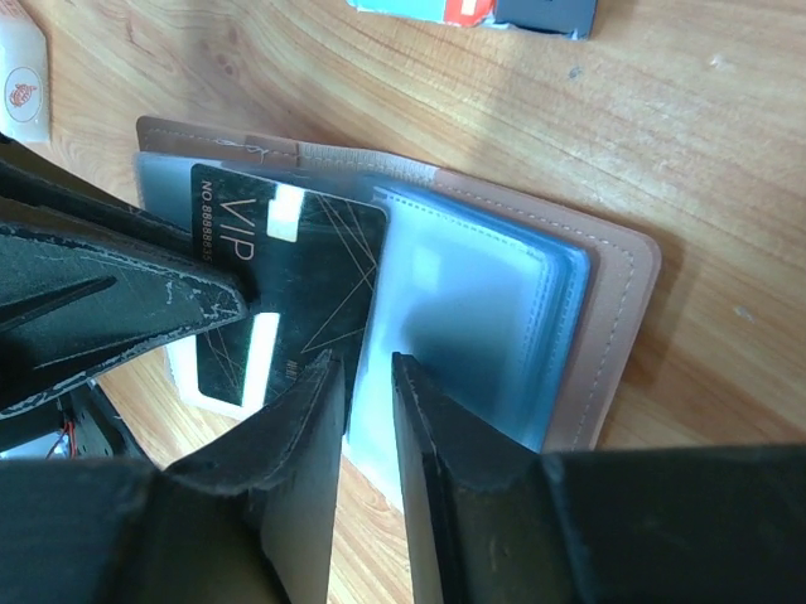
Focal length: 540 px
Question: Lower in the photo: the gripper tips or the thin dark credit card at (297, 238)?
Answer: the gripper tips

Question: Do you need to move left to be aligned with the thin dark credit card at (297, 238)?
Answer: yes

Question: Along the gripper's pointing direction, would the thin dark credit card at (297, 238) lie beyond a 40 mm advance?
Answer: no

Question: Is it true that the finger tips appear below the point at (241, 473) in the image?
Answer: no

